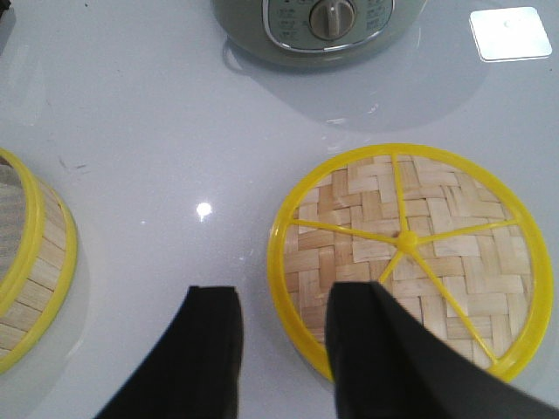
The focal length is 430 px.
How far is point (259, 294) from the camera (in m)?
0.365
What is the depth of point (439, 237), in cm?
33.2
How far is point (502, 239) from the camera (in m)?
0.339
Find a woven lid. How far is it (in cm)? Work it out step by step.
Position in the image: (412, 218)
Opposite edges: (270, 258), (548, 263)
Size in pixels = √((548 − 270)² + (263 − 258)²) = 278 px
True size ≈ 21.6 cm
Depth = focal length × true size / size in pixels = 430 × 21.6 / 278 = 33.4 cm
